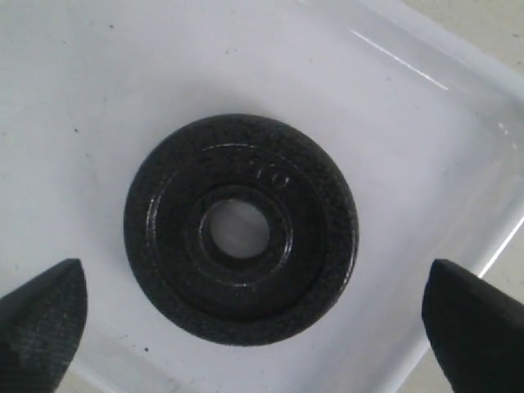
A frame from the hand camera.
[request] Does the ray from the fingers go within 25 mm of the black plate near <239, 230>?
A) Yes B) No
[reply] A)
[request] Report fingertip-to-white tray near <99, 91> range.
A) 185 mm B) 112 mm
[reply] B)
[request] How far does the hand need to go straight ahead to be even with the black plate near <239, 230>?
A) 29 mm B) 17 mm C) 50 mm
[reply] C)
